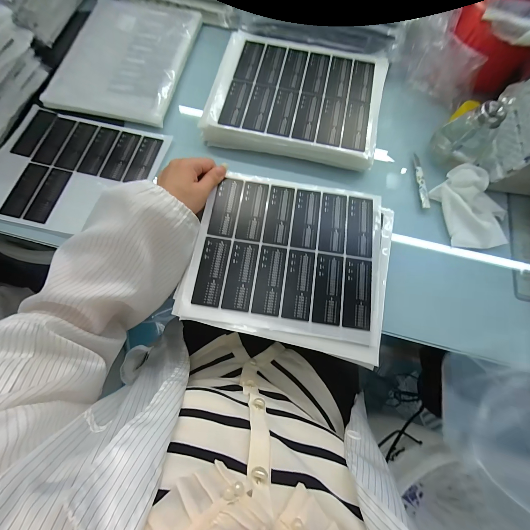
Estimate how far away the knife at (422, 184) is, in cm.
39.4
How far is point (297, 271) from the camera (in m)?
0.320
